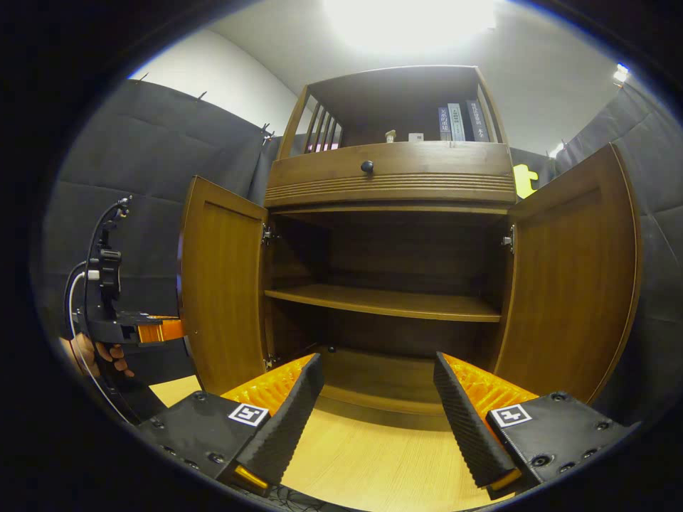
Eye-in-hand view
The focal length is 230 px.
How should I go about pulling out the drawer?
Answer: Grip its round knob and pull straight out.
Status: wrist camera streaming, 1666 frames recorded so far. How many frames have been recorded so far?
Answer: So far, 1666 frames have been recorded.
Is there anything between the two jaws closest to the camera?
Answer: No, those jaws are open and not holding anything.
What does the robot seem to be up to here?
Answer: It seems to be opening or closing the doors of a wooden cabinet.
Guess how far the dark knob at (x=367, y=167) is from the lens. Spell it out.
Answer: Forty centimetres.
